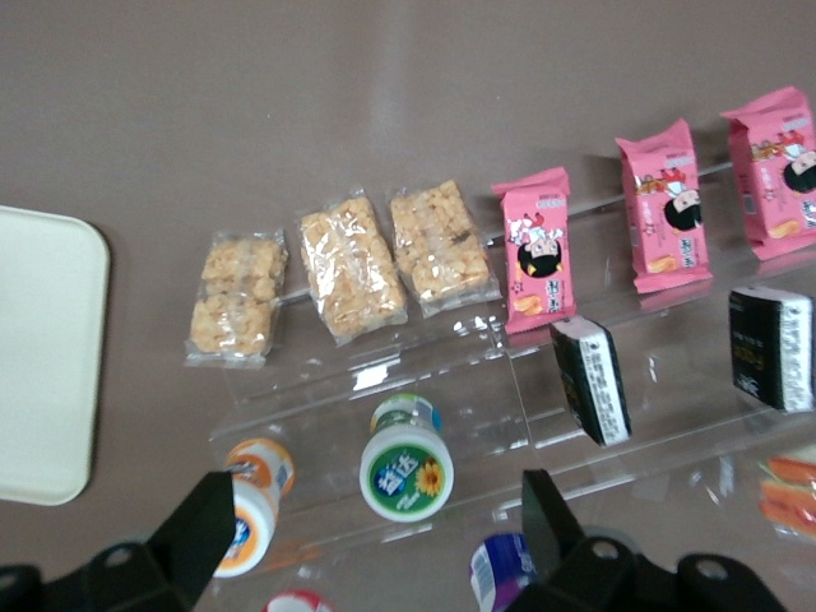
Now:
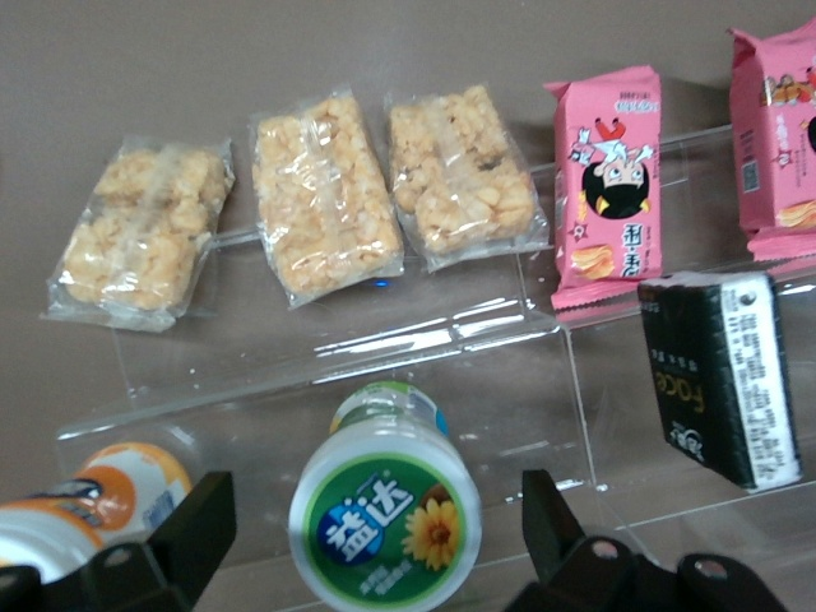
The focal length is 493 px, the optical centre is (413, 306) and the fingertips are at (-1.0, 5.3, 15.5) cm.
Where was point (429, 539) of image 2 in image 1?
[427, 482]
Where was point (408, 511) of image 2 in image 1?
[416, 470]
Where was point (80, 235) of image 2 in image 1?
[199, 309]
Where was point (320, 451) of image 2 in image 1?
[371, 443]
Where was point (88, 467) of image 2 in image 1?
[238, 455]
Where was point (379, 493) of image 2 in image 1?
[401, 462]
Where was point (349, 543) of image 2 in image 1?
[389, 486]
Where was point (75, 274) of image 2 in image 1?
[200, 336]
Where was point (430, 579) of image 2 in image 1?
[429, 500]
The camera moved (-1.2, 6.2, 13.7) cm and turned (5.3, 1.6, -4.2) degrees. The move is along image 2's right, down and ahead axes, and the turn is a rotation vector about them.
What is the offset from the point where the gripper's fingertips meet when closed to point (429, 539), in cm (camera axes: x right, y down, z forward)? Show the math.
Same point in image 1: (427, 482)
Lens distortion: small, but the shift is too small to rely on once the turn is undone
Depth ≈ 13.8 cm
Right of the camera = (x - centre x) × depth / focal length = (429 - 413) × 13.8 / 493 = 0.4 cm
Down from the camera = (y - centre y) × depth / focal length = (539 - 306) × 13.8 / 493 = 6.5 cm
From the fingertips = (right, down, depth) - fingertips = (0.4, 6.5, 13.8) - (-1.0, 5.3, 15.5) = (1.4, 1.2, -1.7) cm
If I closed now, would that point be between the fingertips? maybe
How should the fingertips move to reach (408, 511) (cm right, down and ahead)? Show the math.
Same point in image 1: (416, 470)
Lens distortion: small, but the shift is too small to rely on once the turn is undone
Depth ≈ 13.8 cm
Right of the camera = (x - centre x) × depth / focal length = (408 - 413) × 13.8 / 493 = -0.1 cm
Down from the camera = (y - centre y) × depth / focal length = (511 - 306) × 13.8 / 493 = 5.7 cm
From the fingertips = (right, down, depth) - fingertips = (-0.1, 5.7, 13.8) - (-1.0, 5.3, 15.5) = (0.9, 0.4, -1.7) cm
If I closed now, would that point be between the fingertips? yes
